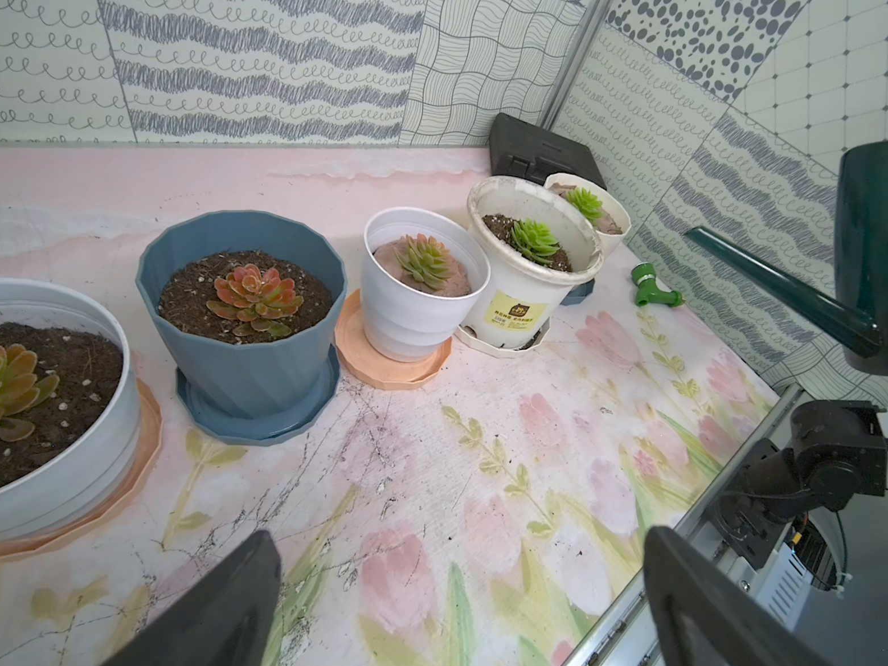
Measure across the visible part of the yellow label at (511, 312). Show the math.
True size ~ 5.9 cm
Endpoints: (489, 306), (537, 320)
Apparent size = sqrt((537 - 489)**2 + (320 - 306)**2) = 50 px
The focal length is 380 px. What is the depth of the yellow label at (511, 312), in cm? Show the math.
Distance from the camera = focal length * true size / apparent size = 380 * 5.9 / 50 = 44.8 cm
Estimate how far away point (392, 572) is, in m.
0.312
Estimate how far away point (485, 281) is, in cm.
38.1
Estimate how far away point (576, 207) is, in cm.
53.6
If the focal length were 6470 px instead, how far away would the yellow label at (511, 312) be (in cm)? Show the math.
Distance from the camera = focal length * true size / apparent size = 6470 * 5.9 / 50 = 763.5 cm
